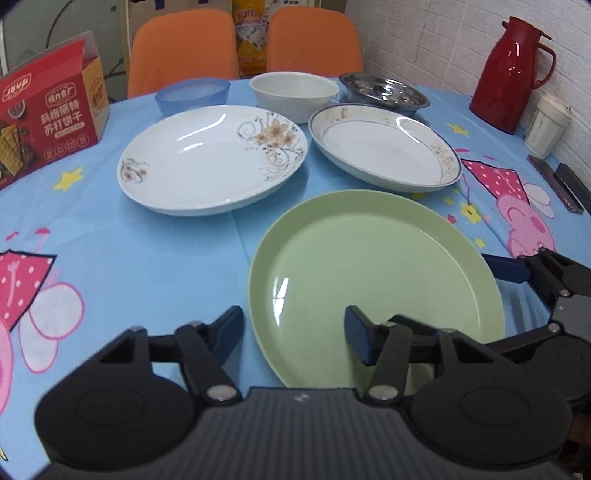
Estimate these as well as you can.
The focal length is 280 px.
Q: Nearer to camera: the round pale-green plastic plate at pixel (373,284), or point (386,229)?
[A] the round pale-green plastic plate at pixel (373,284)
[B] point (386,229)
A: A
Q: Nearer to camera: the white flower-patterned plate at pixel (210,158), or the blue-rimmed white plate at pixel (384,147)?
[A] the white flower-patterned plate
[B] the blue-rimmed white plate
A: A
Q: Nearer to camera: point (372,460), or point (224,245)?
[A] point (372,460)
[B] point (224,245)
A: A
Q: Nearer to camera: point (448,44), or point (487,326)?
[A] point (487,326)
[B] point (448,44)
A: A
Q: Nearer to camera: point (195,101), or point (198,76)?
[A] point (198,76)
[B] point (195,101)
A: B
